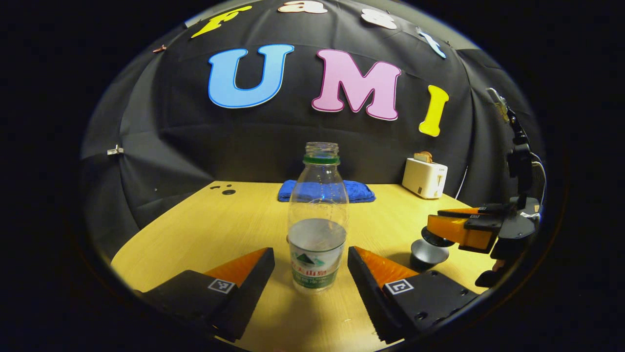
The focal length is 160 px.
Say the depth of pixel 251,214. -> 39.0 cm
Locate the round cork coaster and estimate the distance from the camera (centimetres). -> round cork coaster not visible
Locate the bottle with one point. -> 317,220
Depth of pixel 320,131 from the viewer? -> 53.6 cm
